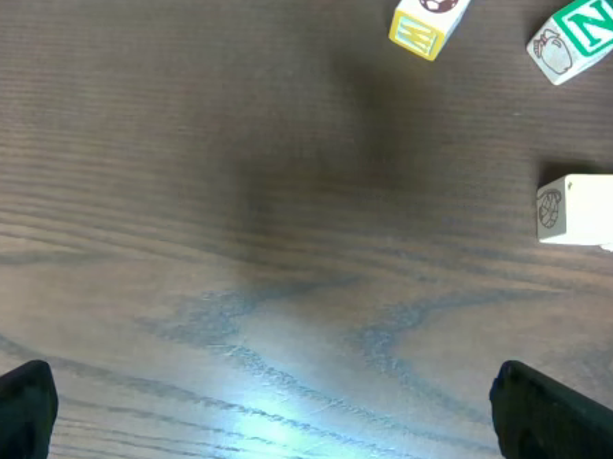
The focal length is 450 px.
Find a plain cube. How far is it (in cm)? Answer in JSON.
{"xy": [584, 202], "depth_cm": 20.7}
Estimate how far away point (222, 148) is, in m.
0.265
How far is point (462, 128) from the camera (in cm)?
25.0
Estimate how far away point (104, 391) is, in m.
0.253
